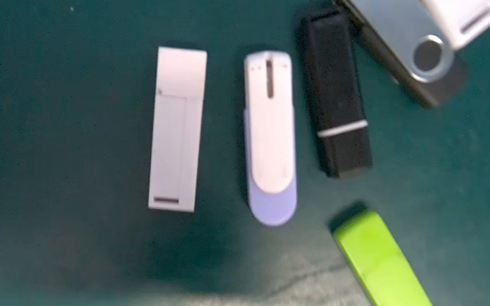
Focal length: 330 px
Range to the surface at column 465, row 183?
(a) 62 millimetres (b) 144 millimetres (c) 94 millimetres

(b)

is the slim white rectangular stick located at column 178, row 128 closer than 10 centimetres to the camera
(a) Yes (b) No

(b)

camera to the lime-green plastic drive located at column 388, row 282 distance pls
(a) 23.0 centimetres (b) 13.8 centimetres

(b)

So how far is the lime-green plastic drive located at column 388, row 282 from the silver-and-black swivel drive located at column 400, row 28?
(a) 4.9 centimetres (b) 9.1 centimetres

(b)

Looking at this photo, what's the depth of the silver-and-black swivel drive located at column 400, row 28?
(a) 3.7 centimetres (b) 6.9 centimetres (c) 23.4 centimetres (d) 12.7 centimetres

(d)

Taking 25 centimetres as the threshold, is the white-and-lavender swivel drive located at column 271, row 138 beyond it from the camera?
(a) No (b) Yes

(a)

